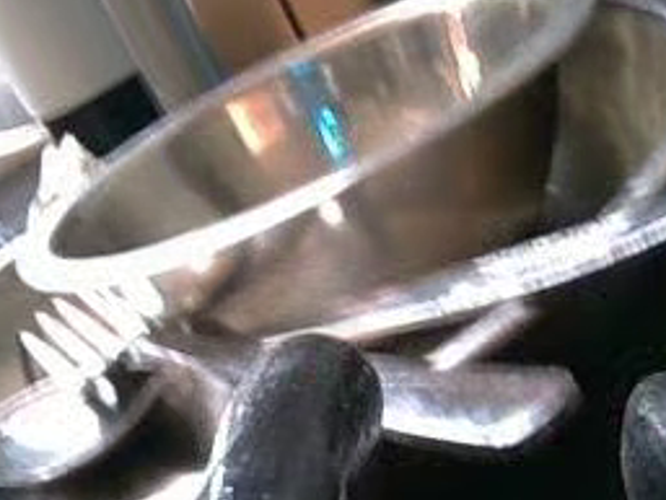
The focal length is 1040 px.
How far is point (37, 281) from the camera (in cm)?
19.7
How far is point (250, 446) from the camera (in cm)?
7.7
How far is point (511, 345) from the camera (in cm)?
13.5
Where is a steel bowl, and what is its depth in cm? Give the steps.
Position in the image: (441, 174)
Endpoints: (42, 288), (553, 81)
Size in pixels = √((553 - 42)² + (288 - 81)²) = 551 px
Actual size ≈ 9.9 cm
Depth = focal length × actual size / size in pixels = 1040 × 9.9 / 551 = 18.7 cm
